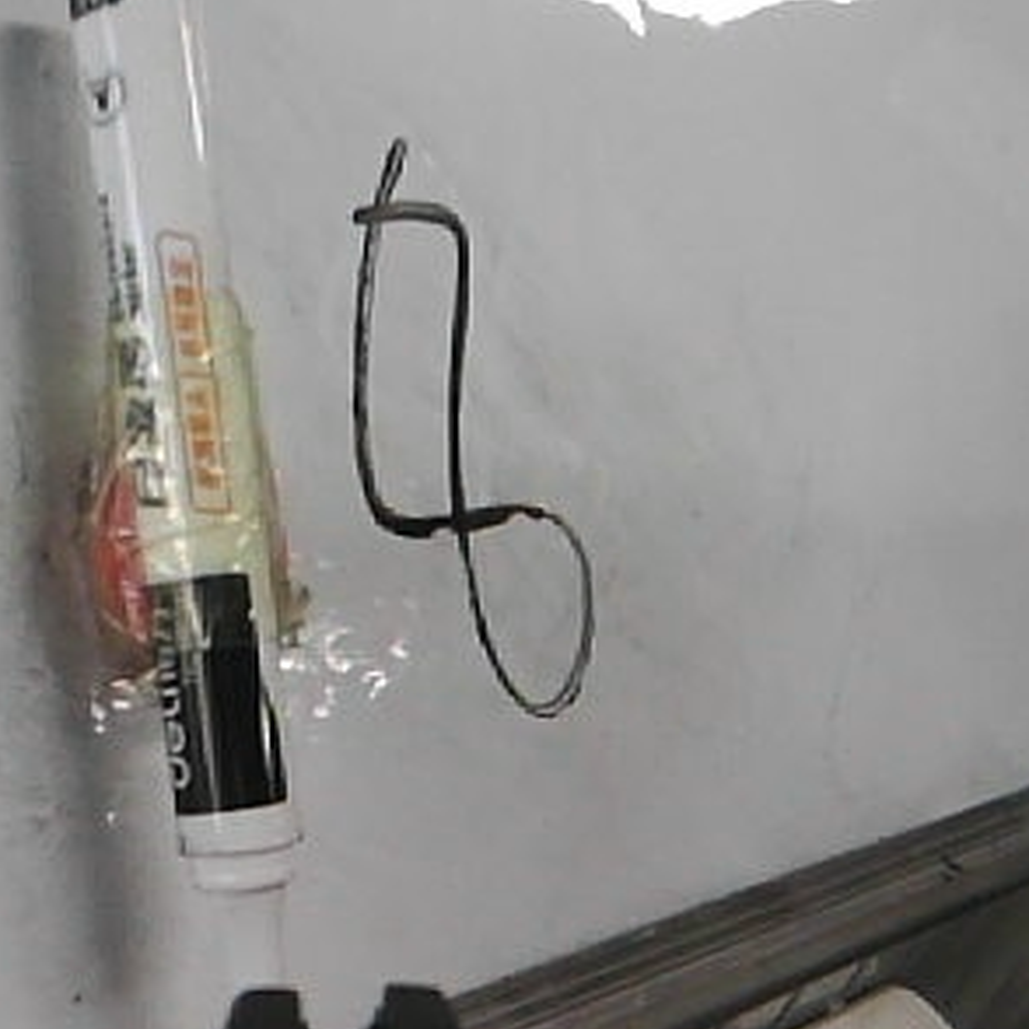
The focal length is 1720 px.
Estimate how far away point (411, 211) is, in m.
0.264
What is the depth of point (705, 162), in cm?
31.9
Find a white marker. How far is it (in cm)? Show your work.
Location: (194, 456)
Edge pixels: (121, 413), (253, 393)
Size in pixels = sqrt((253 - 121)^2 + (413 - 393)^2) = 134 px
True size ≈ 1.6 cm
Distance = focal length * true size / size in pixels = 1720 * 1.6 / 134 = 20.5 cm
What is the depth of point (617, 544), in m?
0.298
